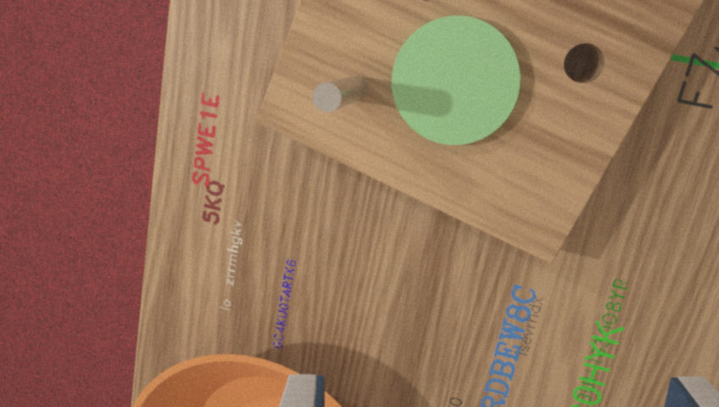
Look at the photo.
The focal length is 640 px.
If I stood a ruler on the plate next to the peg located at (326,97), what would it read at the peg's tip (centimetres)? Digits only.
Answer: 5
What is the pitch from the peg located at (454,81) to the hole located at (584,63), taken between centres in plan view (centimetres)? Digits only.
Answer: 5
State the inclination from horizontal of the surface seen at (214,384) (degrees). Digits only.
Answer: 49
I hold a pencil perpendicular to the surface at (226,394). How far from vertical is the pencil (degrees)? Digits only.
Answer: 0
